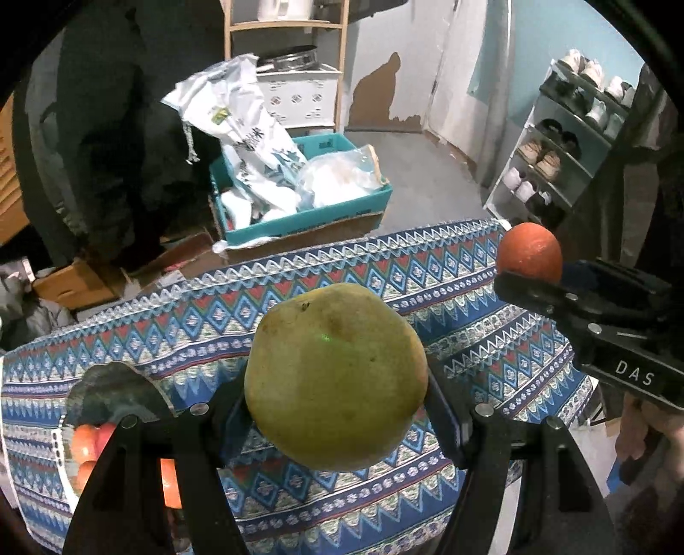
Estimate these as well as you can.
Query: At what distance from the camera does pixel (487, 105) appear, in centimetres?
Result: 110.0 cm
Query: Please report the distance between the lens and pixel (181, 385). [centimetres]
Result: 24.6 cm
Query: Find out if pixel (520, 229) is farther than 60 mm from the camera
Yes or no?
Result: yes
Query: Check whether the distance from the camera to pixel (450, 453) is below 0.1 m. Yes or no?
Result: yes
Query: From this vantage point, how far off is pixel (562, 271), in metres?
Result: 0.119 m
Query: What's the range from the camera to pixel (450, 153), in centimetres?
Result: 148.9 cm
